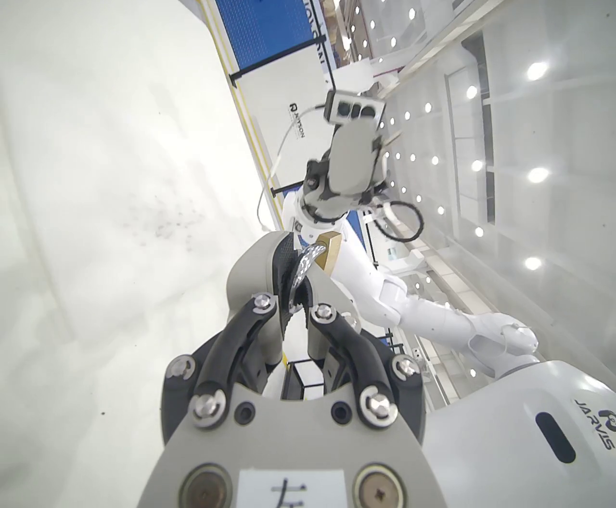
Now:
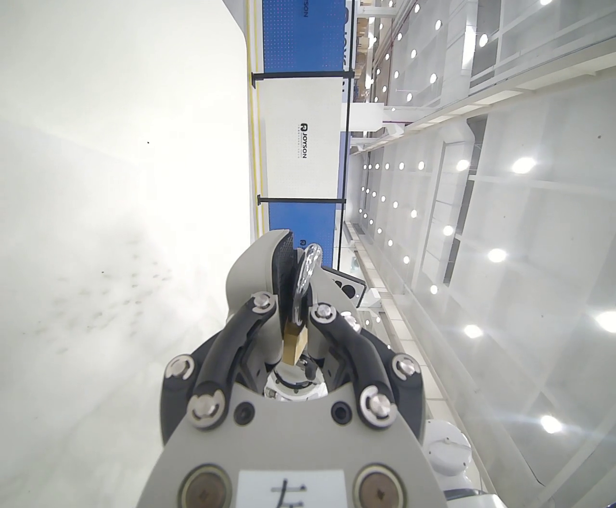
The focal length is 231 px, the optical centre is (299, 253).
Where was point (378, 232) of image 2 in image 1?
[403, 191]
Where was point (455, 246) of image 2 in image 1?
[490, 180]
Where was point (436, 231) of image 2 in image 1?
[465, 170]
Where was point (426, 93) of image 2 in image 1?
[410, 31]
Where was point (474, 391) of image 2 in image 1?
[551, 325]
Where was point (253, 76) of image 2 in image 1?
[231, 77]
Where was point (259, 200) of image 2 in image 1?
[272, 191]
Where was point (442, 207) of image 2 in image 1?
[463, 143]
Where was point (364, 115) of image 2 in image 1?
[352, 77]
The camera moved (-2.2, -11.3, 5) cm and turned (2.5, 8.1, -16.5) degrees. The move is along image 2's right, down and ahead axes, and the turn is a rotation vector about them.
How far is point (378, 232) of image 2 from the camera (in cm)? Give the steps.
Same point in image 1: (403, 191)
Lens distortion: small
Corrected for the turn = (403, 191) rotated by (-2.5, -8.1, 16.5) degrees = (376, 230)
Parallax in x = 376 - 378 = -2 px, too small to triangulate
Estimated depth ≈ 1090.4 cm
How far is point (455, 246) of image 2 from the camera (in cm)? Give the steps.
Same point in image 1: (490, 180)
Lens distortion: too large to triangulate
Estimated depth ≈ 817.6 cm
